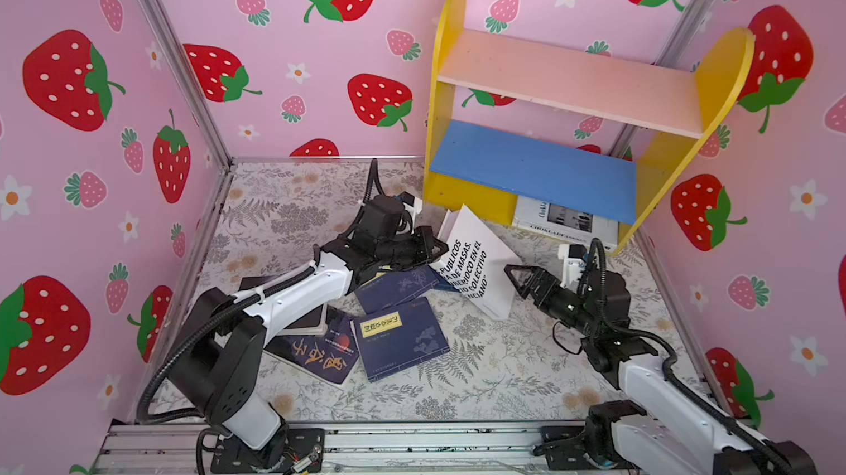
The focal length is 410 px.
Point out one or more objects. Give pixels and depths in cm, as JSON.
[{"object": "yellow pink blue bookshelf", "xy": [479, 168], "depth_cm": 103.8}, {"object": "dark book orange calligraphy", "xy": [335, 354], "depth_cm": 85.7}]
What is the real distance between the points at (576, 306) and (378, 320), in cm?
40.0
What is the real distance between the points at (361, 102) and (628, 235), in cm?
75.5
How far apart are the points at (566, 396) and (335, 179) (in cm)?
78.8
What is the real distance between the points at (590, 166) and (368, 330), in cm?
69.4
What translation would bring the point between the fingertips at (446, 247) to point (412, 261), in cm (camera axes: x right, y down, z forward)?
-7.3, 1.5, -8.0
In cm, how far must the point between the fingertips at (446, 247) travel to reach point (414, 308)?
18.6
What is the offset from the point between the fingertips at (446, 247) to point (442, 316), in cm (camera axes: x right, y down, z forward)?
0.1, 16.8, 9.2
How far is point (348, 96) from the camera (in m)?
1.12
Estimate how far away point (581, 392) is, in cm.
82.2
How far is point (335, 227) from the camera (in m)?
1.09
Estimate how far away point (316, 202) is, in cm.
114.6
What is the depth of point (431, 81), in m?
0.84
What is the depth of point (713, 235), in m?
0.88
